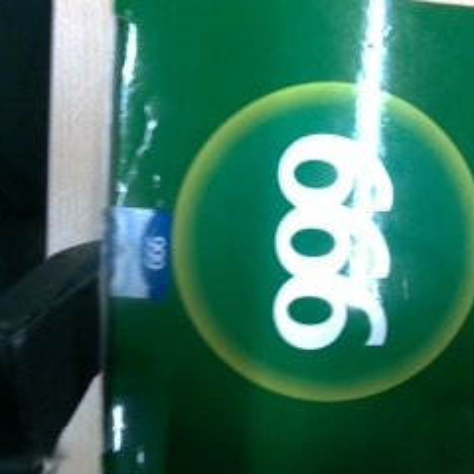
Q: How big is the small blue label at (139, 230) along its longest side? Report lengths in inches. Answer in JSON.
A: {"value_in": 0.6}
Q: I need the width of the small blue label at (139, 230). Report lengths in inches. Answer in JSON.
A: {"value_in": 0.4}
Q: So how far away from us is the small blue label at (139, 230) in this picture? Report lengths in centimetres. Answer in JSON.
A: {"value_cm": 7.3}
